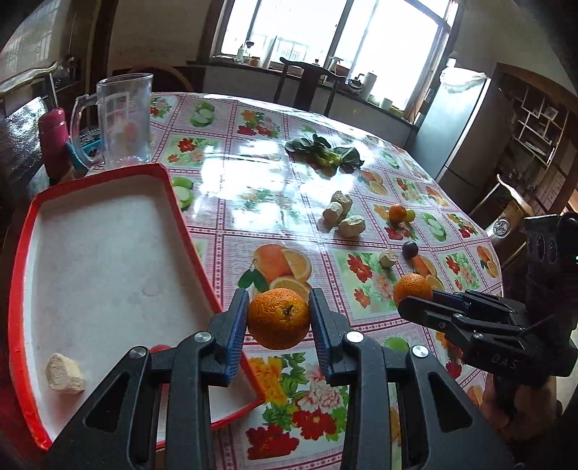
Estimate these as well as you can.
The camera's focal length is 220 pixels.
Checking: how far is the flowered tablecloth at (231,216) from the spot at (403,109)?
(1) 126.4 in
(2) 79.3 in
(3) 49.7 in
(2)
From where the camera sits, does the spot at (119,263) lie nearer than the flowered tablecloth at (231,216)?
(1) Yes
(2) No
(1)
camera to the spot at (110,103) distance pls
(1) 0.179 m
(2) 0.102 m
(1)
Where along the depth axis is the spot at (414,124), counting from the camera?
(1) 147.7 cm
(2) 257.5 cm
(1)
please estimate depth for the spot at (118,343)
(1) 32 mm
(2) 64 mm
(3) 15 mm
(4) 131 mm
(4)
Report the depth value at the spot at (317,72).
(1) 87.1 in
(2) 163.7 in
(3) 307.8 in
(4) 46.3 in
(4)
